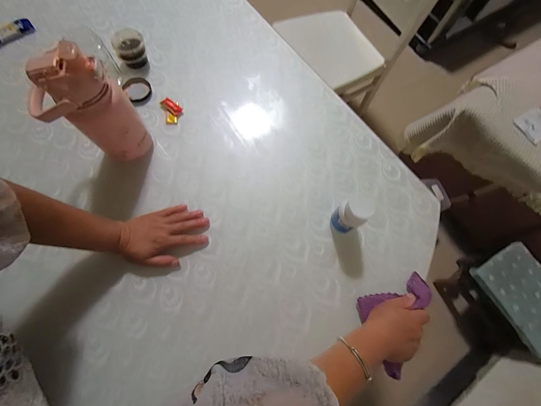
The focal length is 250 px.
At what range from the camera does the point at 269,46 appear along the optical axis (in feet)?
2.170

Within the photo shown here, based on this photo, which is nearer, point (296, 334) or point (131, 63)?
point (296, 334)

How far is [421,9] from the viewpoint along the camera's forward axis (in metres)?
0.960

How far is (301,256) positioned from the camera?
18.94 inches

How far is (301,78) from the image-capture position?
0.623 metres

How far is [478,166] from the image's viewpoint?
1.003 metres

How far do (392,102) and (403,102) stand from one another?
56 mm

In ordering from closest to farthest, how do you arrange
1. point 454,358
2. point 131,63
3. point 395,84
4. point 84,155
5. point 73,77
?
point 73,77
point 84,155
point 131,63
point 454,358
point 395,84

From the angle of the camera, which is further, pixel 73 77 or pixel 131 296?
pixel 131 296

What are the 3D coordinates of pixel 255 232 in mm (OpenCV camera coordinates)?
(-30, 59, 500)

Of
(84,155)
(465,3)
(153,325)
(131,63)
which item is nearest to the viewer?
(153,325)

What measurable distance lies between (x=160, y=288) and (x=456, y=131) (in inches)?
45.36

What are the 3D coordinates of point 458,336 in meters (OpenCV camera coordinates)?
(0.863, 0.613, 1.131)

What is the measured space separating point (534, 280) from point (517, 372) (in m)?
0.341

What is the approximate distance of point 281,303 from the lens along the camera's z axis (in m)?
0.453

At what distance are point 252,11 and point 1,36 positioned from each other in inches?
24.80

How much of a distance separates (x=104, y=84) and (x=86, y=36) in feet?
0.767

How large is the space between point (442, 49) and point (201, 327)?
2177mm

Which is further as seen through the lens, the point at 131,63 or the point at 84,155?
the point at 131,63

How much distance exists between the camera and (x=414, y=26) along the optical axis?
101.7cm

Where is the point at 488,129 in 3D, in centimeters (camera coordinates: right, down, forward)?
(80.3, -26.9, 90.6)

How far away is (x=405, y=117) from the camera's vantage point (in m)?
1.378

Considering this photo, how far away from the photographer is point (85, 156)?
0.514m
